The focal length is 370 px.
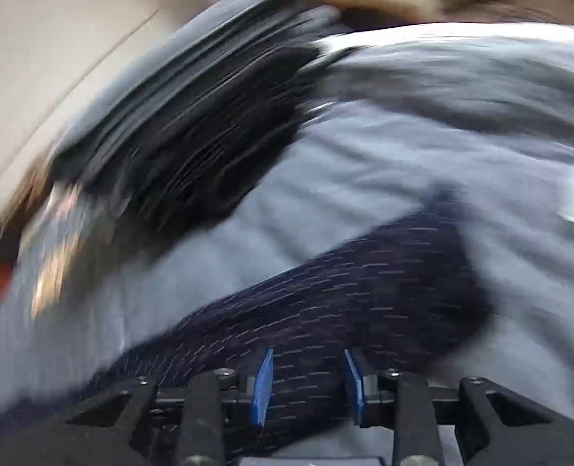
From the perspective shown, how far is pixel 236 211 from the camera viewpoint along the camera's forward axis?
31.9 centimetres

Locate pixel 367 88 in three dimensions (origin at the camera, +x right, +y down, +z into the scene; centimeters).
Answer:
(7.2, -13.5, 32.6)

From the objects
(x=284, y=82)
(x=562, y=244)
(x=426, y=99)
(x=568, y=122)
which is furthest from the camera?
(x=284, y=82)

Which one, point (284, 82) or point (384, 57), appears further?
point (284, 82)

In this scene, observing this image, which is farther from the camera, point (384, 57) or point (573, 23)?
point (573, 23)

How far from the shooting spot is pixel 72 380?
313mm

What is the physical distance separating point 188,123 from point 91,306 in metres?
0.23

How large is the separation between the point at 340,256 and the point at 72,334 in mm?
350

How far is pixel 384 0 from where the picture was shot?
30.14 inches

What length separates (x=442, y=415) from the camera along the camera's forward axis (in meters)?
0.08

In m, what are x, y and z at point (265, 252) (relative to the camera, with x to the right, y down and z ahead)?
(-0.015, 0.013, 0.254)

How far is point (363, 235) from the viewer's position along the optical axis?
0.21m

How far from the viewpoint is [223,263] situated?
0.903ft

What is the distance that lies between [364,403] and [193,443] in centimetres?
4.7

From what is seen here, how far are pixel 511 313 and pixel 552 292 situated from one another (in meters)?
0.02

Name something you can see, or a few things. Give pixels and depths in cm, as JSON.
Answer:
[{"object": "sleeve", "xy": [364, 281], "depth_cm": 18.0}]

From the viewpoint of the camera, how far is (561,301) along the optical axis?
0.385 feet

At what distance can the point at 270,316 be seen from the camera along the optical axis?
0.18 metres
